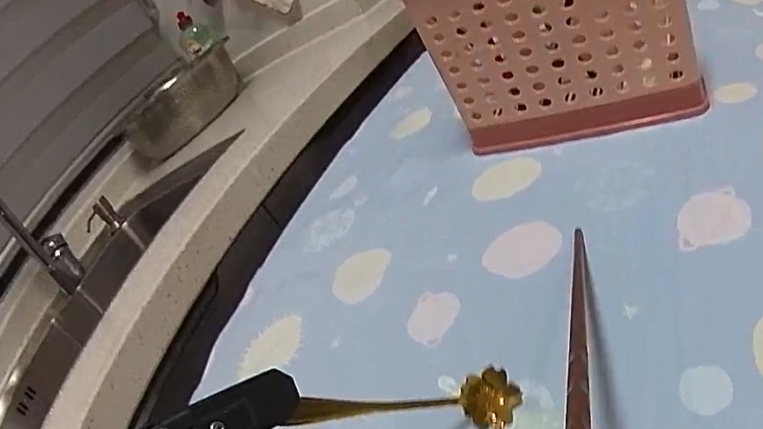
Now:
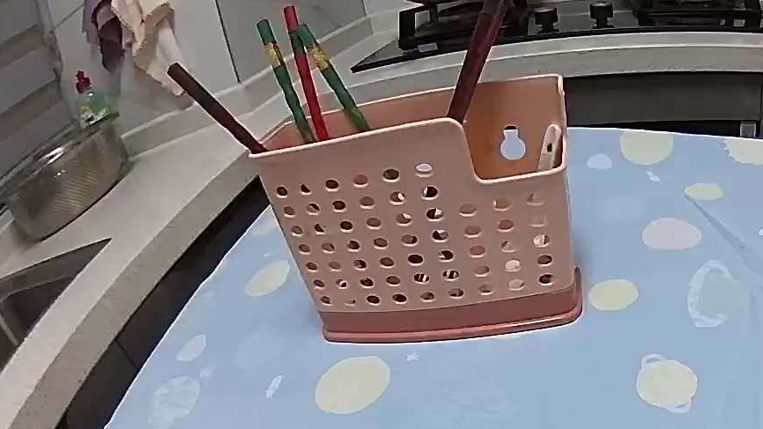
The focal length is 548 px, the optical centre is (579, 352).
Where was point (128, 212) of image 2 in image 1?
[257, 109]
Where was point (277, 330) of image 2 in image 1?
[428, 157]
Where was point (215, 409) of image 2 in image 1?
[373, 223]
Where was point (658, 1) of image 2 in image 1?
out of view
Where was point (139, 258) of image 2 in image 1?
[280, 130]
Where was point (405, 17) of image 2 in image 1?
out of view
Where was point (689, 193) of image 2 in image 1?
out of view
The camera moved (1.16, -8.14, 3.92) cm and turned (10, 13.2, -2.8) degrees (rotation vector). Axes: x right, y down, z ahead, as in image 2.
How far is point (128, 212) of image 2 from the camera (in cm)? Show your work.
Match in image 1: (257, 109)
Lens distortion: too large to triangulate
Estimated depth ~ 49.5 cm
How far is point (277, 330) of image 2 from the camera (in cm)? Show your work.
Match in image 1: (428, 157)
Lens distortion: too large to triangulate
Estimated depth ~ 36.9 cm
